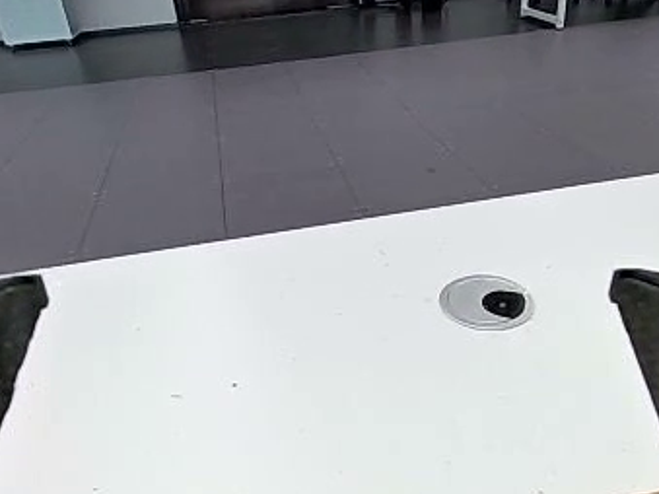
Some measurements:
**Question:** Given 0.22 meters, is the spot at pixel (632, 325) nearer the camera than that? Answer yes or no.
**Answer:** Yes.

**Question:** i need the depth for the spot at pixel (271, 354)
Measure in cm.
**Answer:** 37.8 centimeters.

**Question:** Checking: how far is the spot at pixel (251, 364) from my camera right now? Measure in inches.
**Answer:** 14.5 inches.

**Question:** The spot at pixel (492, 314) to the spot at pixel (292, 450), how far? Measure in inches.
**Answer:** 6.7 inches.

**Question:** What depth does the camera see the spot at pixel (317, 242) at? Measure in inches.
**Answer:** 20.0 inches.

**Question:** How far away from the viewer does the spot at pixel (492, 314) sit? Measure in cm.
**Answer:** 39.3 centimeters.

